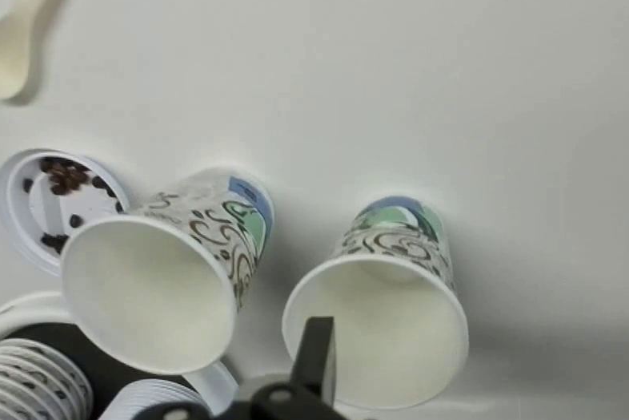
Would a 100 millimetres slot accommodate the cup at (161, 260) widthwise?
yes

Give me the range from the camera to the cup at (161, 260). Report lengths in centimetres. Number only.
34

